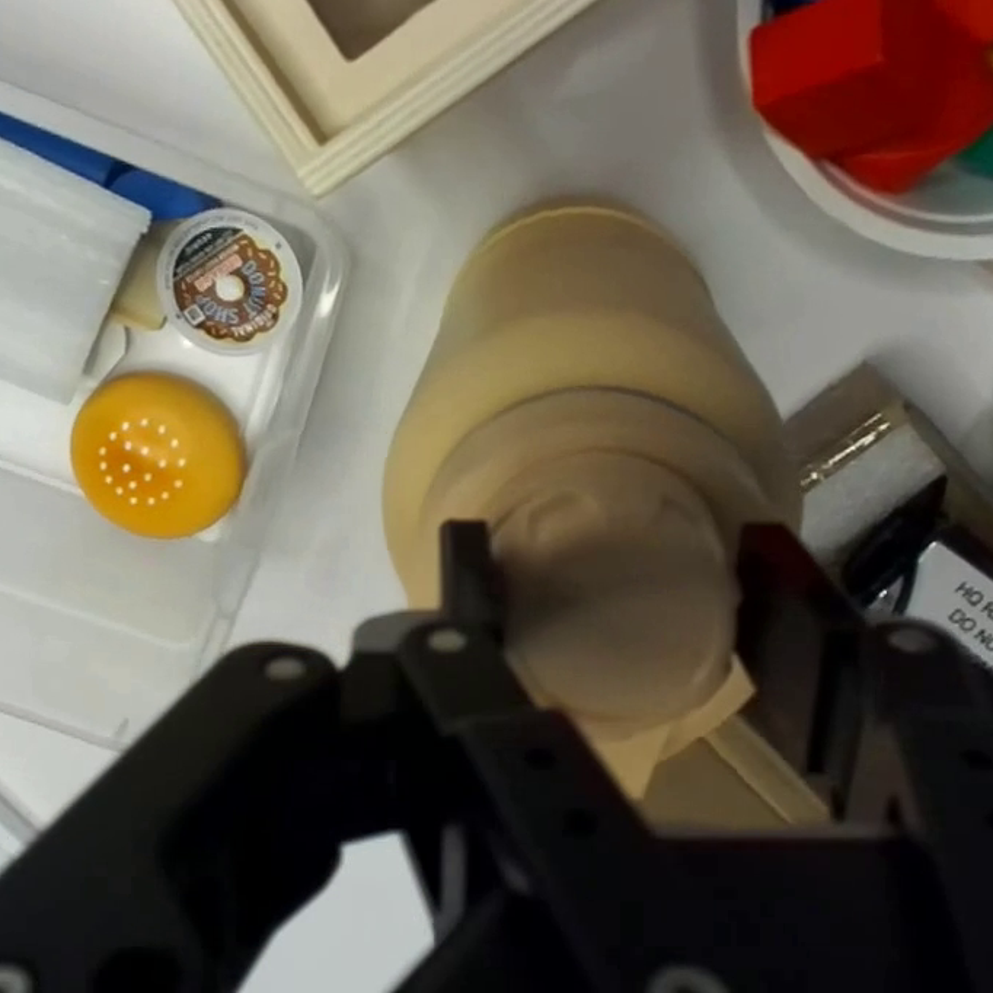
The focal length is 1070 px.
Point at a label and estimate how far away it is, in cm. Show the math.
Pixel: (226, 262)
Edge pixels: (171, 234), (284, 321)
Apparent span = √((284 - 171)² + (321 - 234)²) = 143 px
Physical span ≈ 4.9 cm
Distance = focal length × physical span / apparent span = 1070 × 4.9 / 143 = 36.7 cm
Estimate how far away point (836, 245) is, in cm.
39.3
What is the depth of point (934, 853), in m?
0.085
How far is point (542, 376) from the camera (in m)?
0.206
